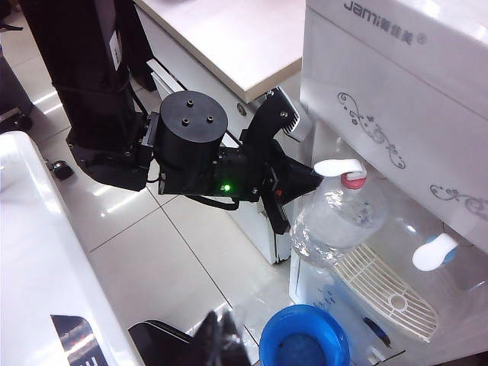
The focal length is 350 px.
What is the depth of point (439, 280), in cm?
41.1
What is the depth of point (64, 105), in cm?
27.8
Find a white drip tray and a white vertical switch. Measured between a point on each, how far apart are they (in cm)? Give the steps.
White drip tray: at (385, 287), depth ≈ 48.4 cm
White vertical switch: at (335, 166), depth ≈ 33.6 cm
Gap across the image ≈ 19.2 cm
Depth gap = 48.4 − 33.6 = 14.8 cm
Distance = √(gap across the image² + depth gap²) = √(19.2² + 14.8²) = 24.2 cm
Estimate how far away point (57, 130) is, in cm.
162.6
